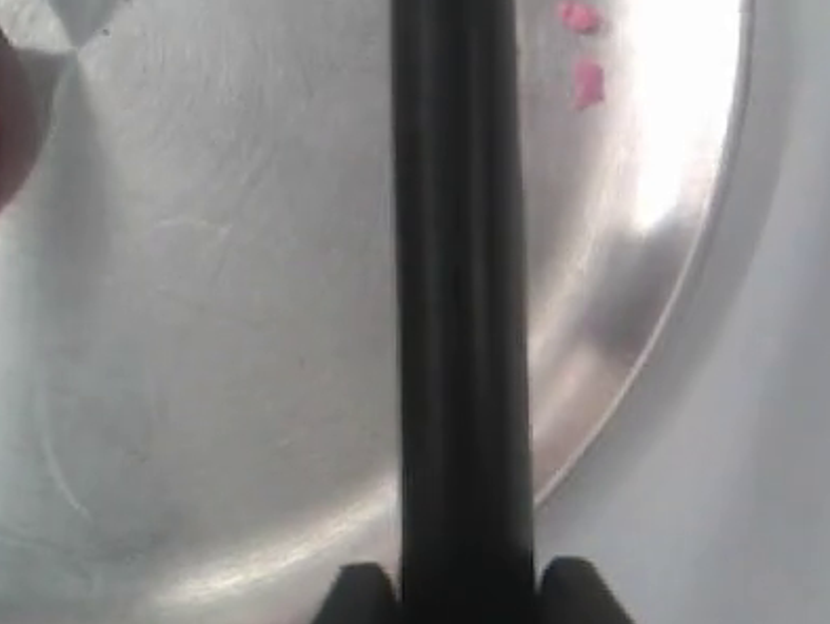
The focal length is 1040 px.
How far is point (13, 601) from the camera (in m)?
0.221
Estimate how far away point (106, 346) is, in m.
0.222
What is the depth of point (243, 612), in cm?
21.7
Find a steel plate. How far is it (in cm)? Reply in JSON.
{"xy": [85, 458], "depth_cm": 22.2}
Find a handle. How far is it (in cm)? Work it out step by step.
Position in the image: (470, 585)
Edges: (403, 443), (528, 440)
Apparent span = √((528 - 403)² + (443 - 440)²) = 125 px
Actual span ≈ 1.4 cm
Distance = focal length · actual span / apparent span = 1040 · 1.4 / 125 = 11.6 cm
